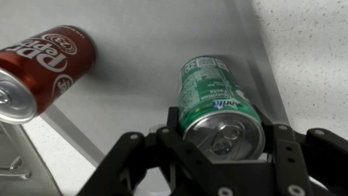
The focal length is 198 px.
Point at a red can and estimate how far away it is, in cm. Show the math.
Location: (51, 59)
Edges: (28, 38), (54, 100)
Size in the image = √((54 - 28)² + (100 - 38)²) = 67 px
Real size ≈ 5.8 cm
Distance = focal length × real size / size in the image = 198 × 5.8 / 67 = 17.1 cm
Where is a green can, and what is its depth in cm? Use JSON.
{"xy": [211, 84], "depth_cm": 14.9}
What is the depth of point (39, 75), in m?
0.155
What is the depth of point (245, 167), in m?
0.091
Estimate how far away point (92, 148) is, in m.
0.328
